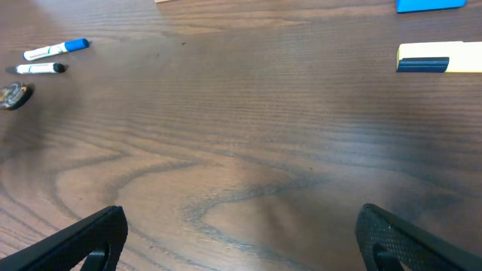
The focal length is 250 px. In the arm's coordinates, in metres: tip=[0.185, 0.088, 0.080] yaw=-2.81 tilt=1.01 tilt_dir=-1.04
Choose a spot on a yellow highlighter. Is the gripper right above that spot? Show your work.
Yellow highlighter: at (449, 56)
Where the gripper would land: (279, 250)
Offset right in the picture ≈ 0.146 m
Offset up in the picture ≈ 0.129 m
Picture right, in the arm's axes = (cos(yaw), sin(yaw)) = (cos(-2.81), sin(-2.81)) = (-0.946, -0.326)
Picture up, in the arm's axes = (-sin(yaw), cos(yaw)) = (0.326, -0.946)
Move = offset right * picture right + offset up * picture up = 0.146 * (-0.946, -0.326) + 0.129 * (0.326, -0.946) = (-0.096, -0.170) m
Target = tip + move = (0.185, 0.088) + (-0.096, -0.170) = (0.089, -0.082) m
Length of the move = sqrt((-0.096)^2 + (-0.170)^2) = 0.195 m
Lined up (within 0.02 m)? 0.195 >= 0.02, so no
